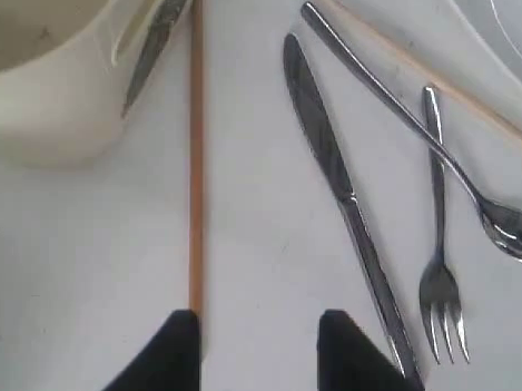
<question>I need the offset from my fingertips to the wooden chopstick at (198, 22) along my own left/right, up/down and forward/back axes. Roughly is fine.</question>
<answer>left 3 centimetres; up 6 centimetres; forward 23 centimetres</answer>
